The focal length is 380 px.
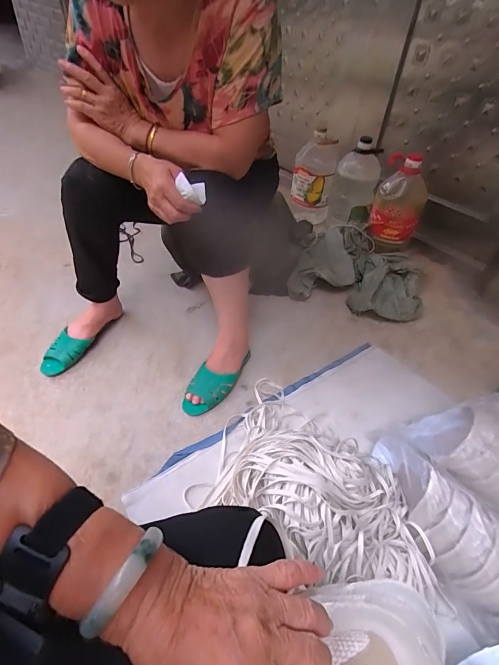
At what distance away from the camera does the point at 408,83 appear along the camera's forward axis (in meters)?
1.280

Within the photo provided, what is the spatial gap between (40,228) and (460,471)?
4.777 feet

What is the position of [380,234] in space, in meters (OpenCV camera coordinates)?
(0.447, -0.335, 1.282)

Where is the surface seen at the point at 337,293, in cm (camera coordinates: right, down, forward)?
(27.8, -12.1, 118.1)

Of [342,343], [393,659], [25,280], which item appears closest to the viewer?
[393,659]

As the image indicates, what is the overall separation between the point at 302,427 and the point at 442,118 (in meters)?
1.161

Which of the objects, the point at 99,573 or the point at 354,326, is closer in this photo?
the point at 99,573

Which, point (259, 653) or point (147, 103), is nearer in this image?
point (259, 653)

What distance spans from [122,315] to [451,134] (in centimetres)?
124.1

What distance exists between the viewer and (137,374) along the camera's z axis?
3.144 ft

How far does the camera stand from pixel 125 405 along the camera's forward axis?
90.3cm

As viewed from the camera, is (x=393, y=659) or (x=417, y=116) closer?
(x=393, y=659)

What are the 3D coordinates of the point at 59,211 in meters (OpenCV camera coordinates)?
(-0.688, -0.438, 1.356)

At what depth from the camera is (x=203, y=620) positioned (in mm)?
222

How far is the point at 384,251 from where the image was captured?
1.295m

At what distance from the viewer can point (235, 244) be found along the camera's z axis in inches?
42.85

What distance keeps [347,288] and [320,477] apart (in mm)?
688

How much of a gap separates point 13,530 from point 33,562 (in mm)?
23

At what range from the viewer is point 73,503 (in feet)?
0.791

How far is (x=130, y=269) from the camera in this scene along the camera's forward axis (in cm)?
125.9

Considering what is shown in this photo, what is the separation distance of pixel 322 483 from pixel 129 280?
2.886ft

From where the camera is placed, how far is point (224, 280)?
2.634ft

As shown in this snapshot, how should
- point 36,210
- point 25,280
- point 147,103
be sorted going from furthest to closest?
1. point 36,210
2. point 25,280
3. point 147,103
